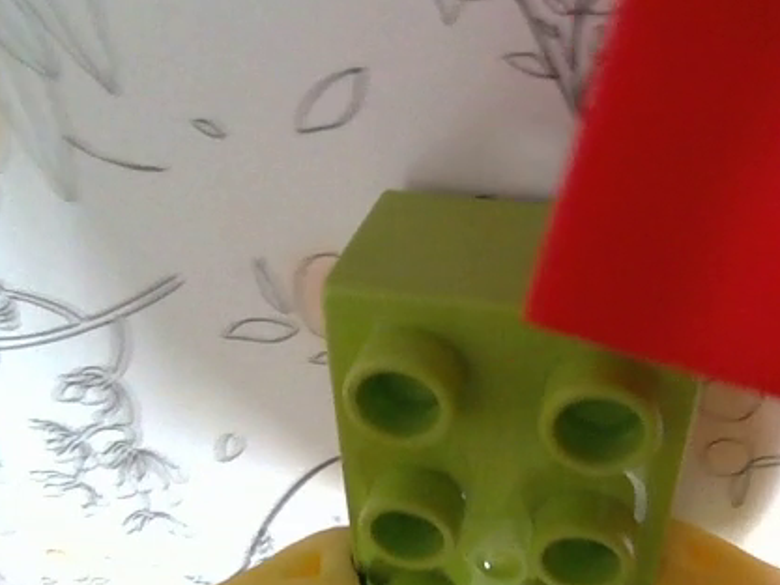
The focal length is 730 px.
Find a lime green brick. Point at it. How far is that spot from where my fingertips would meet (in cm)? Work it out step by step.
Where the fingertips would meet: at (499, 569), depth ≈ 9.3 cm
Lime green brick: at (511, 449), depth ≈ 6.7 cm
Forward = object depth - fingertip depth = 6.7 - 9.3 = -2.6 cm
Right of the fingertips ≈ 0.1 cm
Down from the fingertips ≈ -2.1 cm
Distance = sqrt(forward^2 + right^2 + down^2) = sqrt((-2.6)^2 + 0.1^2 + (-2.1)^2) = 3.3 cm
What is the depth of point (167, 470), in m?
0.113
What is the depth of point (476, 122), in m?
0.071
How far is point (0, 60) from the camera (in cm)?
7.9
